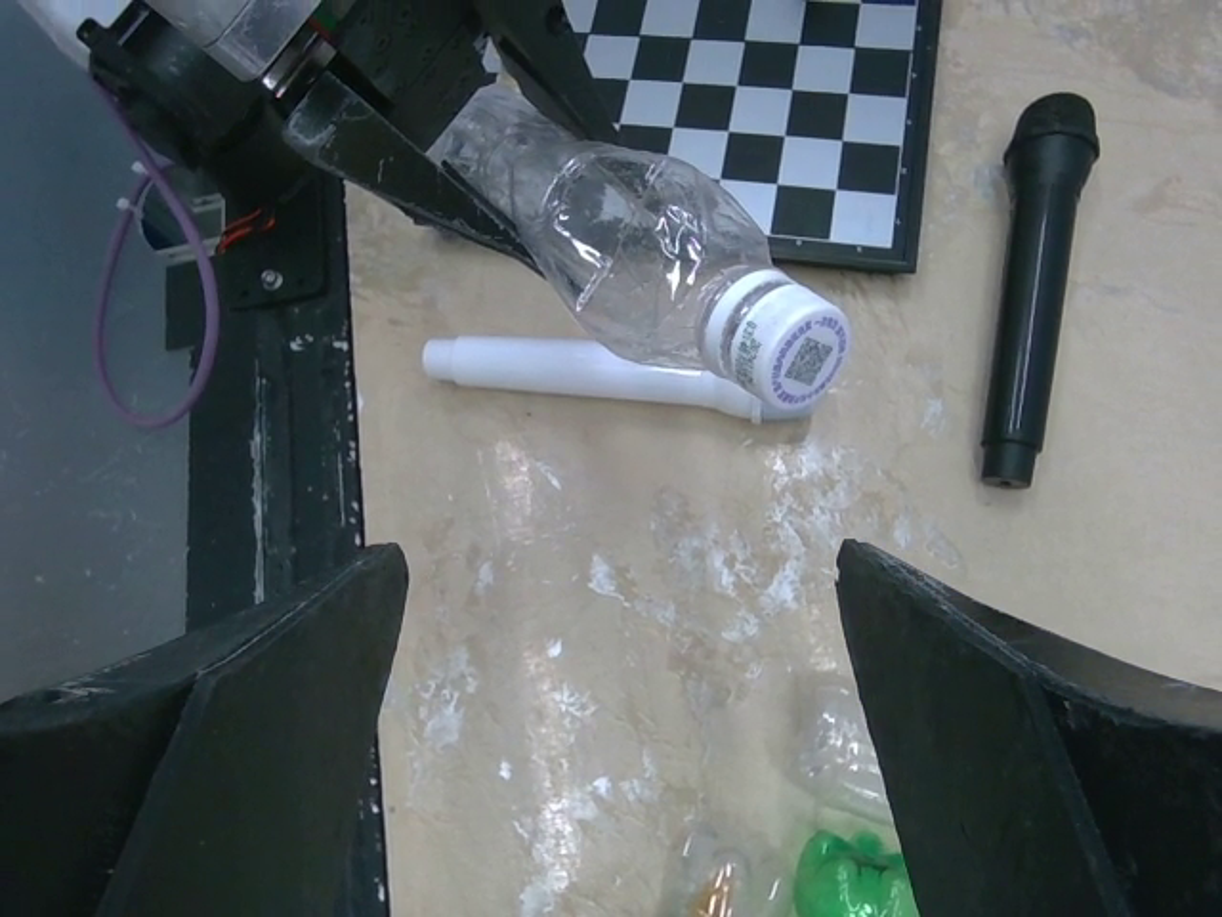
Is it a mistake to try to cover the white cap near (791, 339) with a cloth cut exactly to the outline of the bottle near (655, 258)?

No

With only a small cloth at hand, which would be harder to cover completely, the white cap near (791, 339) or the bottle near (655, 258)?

The bottle

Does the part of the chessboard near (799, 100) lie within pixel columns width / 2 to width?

Yes

